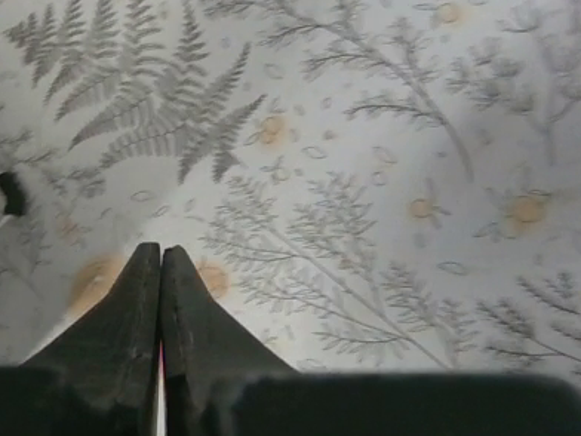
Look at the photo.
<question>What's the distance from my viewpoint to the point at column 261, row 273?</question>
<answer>The point at column 261, row 273 lies at roughly 318 millimetres from the camera.</answer>
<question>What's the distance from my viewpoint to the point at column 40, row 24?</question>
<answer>The point at column 40, row 24 lies at roughly 340 millimetres from the camera.</answer>
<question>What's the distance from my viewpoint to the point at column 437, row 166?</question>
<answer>The point at column 437, row 166 lies at roughly 306 millimetres from the camera.</answer>
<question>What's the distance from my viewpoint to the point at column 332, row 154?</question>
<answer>The point at column 332, row 154 lies at roughly 313 millimetres from the camera.</answer>
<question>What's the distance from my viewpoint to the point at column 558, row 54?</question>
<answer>The point at column 558, row 54 lies at roughly 299 millimetres from the camera.</answer>
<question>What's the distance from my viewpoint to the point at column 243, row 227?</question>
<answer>The point at column 243, row 227 lies at roughly 319 millimetres from the camera.</answer>
